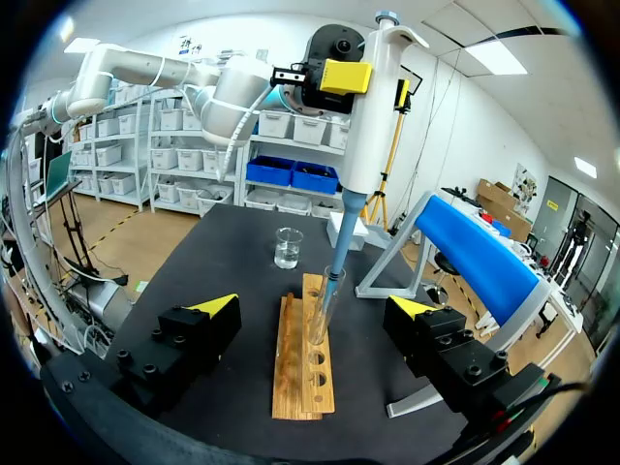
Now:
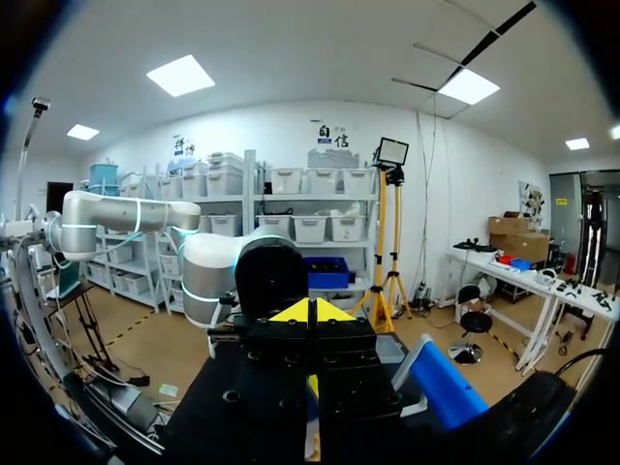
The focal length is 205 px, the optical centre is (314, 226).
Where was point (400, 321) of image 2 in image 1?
hidden
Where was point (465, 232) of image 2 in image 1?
[455, 181]
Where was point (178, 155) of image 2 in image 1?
[183, 54]
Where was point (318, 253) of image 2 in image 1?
[310, 158]
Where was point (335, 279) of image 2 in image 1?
[324, 183]
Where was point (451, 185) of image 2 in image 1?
[453, 134]
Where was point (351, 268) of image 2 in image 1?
[339, 180]
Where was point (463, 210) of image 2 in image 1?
[458, 161]
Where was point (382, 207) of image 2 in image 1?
hidden
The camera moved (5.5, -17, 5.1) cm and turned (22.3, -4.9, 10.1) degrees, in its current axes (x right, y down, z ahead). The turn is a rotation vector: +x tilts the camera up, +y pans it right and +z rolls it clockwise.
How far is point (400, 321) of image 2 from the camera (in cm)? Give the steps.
Match in image 1: hidden, so can't triangulate
Estimated depth ≈ 201.7 cm
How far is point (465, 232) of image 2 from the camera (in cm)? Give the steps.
Match in image 1: (455, 181)
Lens distortion: too large to triangulate
Estimated depth ≈ 237.0 cm
